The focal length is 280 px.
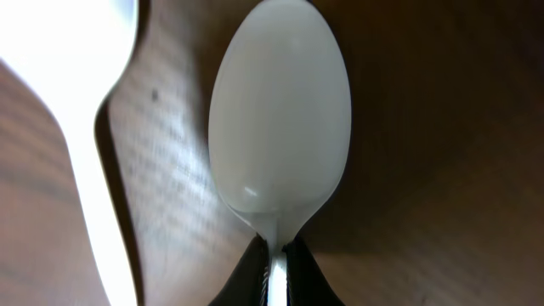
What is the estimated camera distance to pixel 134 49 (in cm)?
6.7

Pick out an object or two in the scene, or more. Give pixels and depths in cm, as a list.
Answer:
- white spoon (280, 127): 7.3 cm

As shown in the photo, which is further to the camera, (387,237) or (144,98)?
(387,237)

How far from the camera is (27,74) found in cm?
7.0

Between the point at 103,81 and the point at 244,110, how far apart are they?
0.037 m

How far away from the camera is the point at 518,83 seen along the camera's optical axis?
0.069 metres

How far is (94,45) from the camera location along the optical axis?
0.214 feet

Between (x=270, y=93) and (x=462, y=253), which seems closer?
(x=270, y=93)

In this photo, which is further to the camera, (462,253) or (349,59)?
(462,253)

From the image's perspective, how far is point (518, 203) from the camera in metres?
0.087

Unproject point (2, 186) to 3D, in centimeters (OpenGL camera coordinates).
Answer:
(-8.9, -1.1, -9.0)

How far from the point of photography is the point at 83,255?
10.6 cm

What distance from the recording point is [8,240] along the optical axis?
0.104 metres

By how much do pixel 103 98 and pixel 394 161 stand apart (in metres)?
0.083

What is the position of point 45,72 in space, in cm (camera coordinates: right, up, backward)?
(-5.8, 2.0, -6.9)

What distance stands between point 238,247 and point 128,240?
40 millimetres

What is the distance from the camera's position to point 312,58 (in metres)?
0.065

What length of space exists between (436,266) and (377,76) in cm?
7.9
